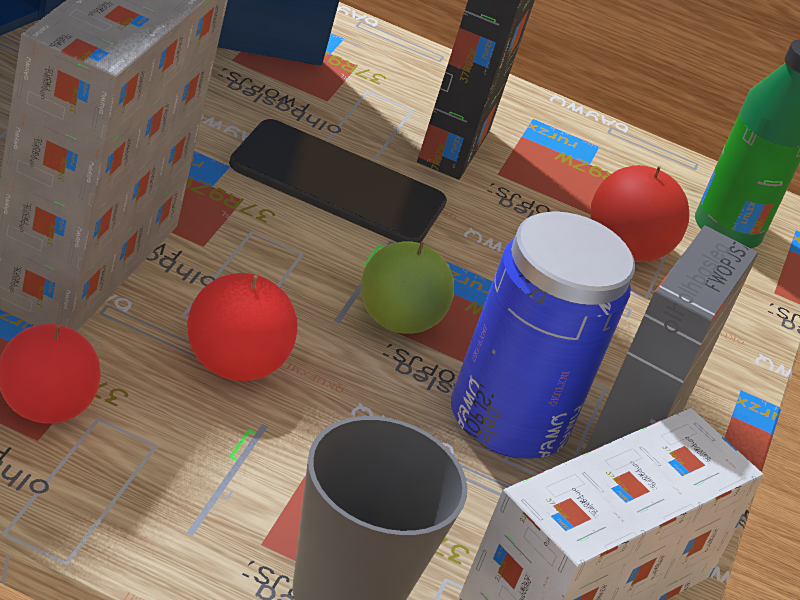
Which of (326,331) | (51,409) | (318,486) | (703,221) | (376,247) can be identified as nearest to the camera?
(318,486)

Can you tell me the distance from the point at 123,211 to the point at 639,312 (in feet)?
1.343

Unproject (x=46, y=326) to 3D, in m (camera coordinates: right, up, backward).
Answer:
(-0.214, -0.016, -1.101)

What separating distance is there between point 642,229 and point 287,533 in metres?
0.414

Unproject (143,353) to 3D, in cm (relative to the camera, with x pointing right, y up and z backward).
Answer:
(-16.7, -3.5, -118.6)

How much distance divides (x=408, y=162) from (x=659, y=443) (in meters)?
0.416

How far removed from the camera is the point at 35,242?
1141mm

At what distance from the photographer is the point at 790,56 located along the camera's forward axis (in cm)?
137.7

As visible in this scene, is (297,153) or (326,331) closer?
(326,331)

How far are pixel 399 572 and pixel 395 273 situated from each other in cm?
28.4

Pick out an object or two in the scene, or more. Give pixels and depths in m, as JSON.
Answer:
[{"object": "cup", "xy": [377, 492], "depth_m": 1.066}, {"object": "box", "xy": [618, 519], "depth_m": 1.039}]

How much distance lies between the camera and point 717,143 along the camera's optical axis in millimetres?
1902

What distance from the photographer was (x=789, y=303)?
1419mm

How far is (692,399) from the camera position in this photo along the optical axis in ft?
4.250

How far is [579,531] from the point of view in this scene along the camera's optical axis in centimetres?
102.3

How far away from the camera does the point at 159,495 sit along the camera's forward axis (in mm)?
1093

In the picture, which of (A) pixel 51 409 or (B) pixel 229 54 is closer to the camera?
(A) pixel 51 409

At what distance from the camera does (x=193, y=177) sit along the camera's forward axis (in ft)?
4.423
